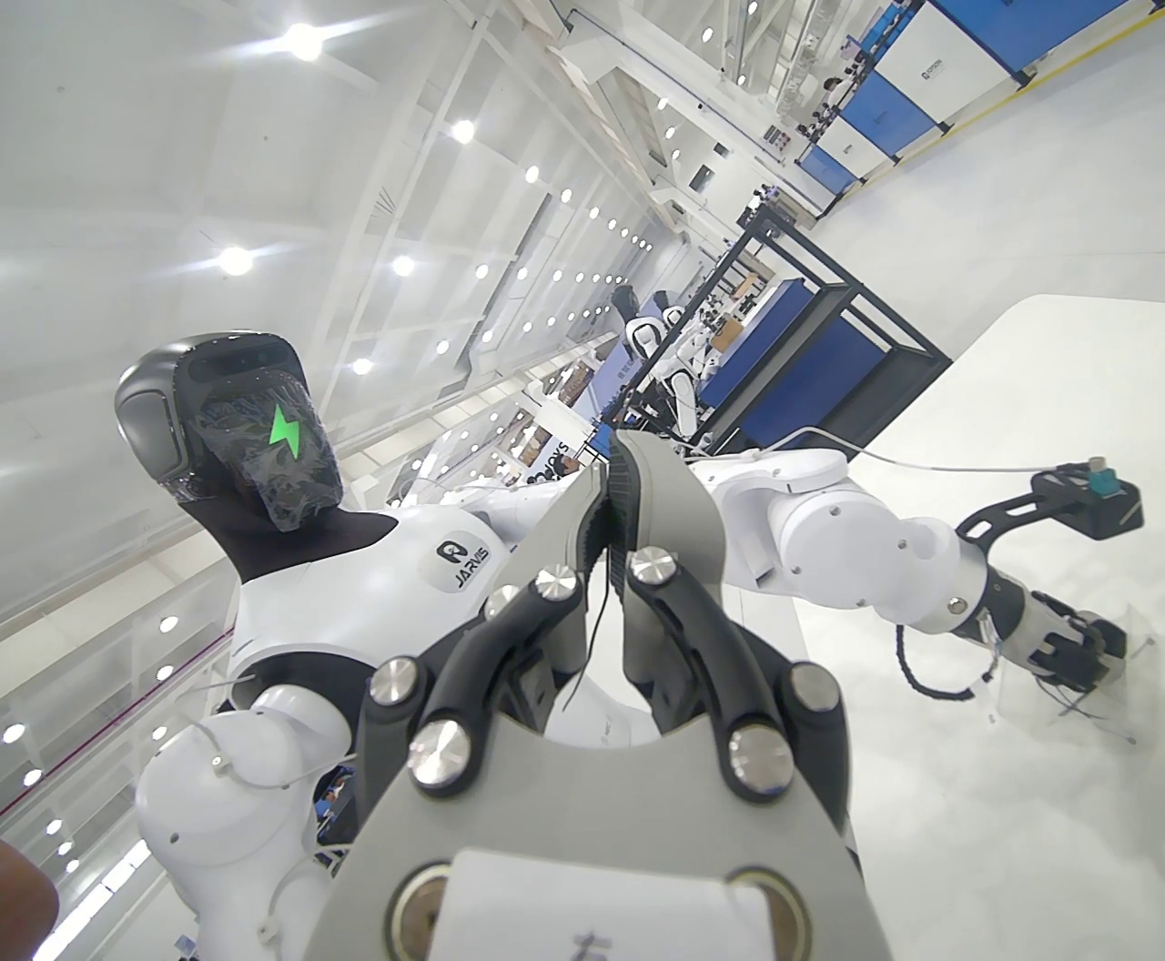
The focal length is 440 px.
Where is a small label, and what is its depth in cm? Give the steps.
Position in the image: (455, 559)
Opposite edges: (435, 544), (474, 577)
Size in the image = sqrt((474 - 435)^2 + (577 - 544)^2) = 51 px
Real size: about 5.9 cm
Distance = focal length * real size / size in the image = 440 * 5.9 / 51 = 50.9 cm
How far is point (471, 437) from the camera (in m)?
6.298
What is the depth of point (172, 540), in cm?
391.3
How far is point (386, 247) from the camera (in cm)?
428.5
